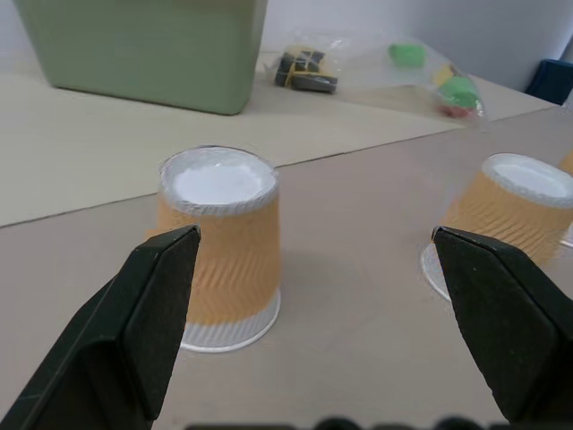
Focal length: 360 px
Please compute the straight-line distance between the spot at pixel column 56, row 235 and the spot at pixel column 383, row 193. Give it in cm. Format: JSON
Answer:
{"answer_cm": 26.7}
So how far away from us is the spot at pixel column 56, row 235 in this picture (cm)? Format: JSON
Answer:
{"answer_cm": 23.9}
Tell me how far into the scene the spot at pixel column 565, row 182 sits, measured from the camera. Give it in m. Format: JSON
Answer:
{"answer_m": 0.202}
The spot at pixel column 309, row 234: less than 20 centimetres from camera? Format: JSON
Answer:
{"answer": false}
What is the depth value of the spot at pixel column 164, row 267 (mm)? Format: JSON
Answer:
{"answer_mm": 75}
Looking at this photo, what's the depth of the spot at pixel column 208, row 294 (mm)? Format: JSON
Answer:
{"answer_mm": 160}
